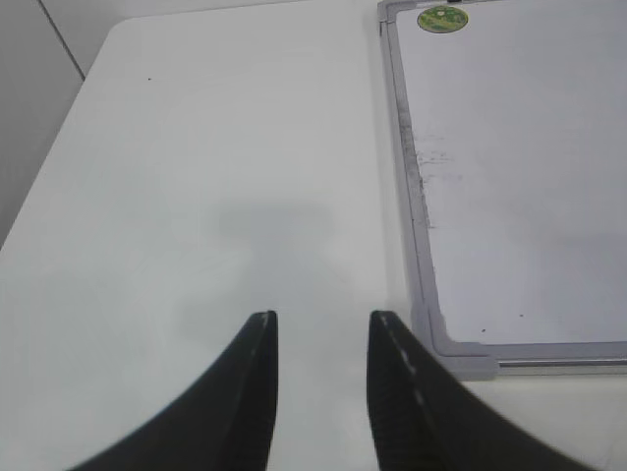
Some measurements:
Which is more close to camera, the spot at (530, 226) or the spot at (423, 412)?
the spot at (423, 412)

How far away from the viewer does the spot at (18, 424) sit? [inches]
about 13.0 inches

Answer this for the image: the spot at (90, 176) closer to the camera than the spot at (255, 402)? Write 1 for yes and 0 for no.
0

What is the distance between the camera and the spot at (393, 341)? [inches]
about 3.9 inches

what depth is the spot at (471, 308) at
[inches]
about 13.0 inches

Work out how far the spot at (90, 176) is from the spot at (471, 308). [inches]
about 14.2 inches

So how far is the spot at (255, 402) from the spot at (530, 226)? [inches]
about 12.7 inches

